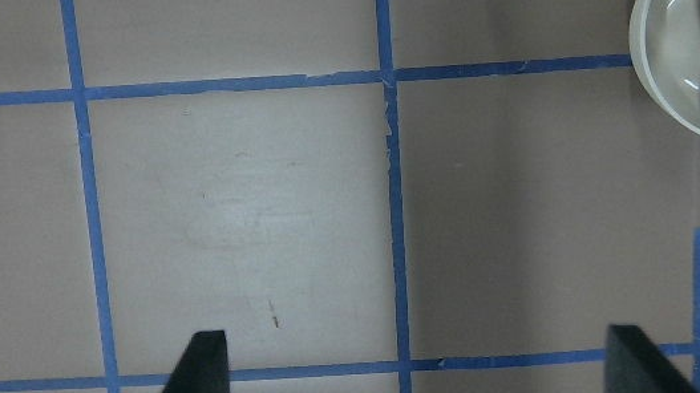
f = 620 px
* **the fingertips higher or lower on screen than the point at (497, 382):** higher
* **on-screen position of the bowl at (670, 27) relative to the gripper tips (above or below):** above
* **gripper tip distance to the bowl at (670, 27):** 40.0 cm
